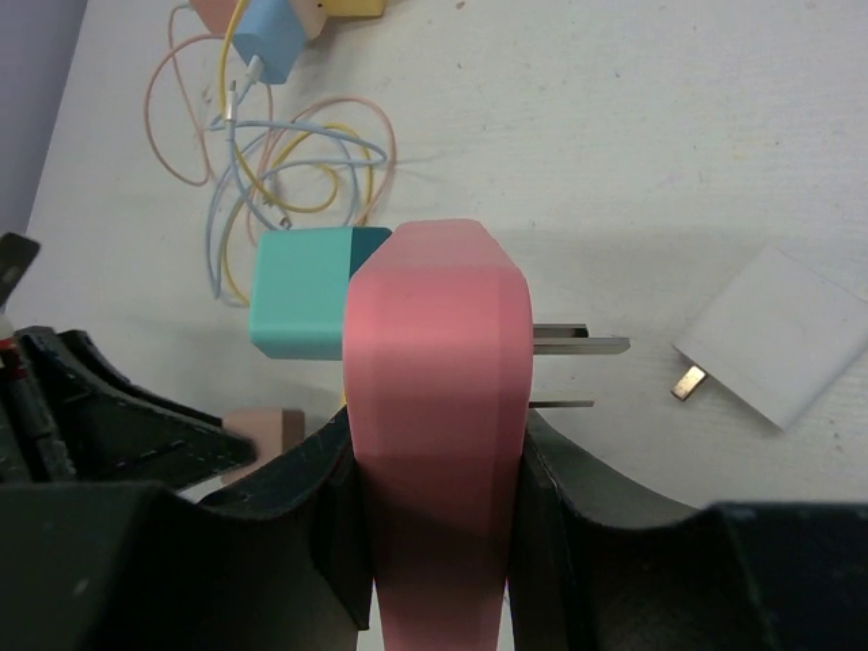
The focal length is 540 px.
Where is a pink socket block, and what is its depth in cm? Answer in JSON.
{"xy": [438, 326], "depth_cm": 8.3}
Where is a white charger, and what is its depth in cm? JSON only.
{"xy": [781, 331], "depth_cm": 20.5}
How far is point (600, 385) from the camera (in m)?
0.266
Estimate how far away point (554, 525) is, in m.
0.069
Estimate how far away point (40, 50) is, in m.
0.653
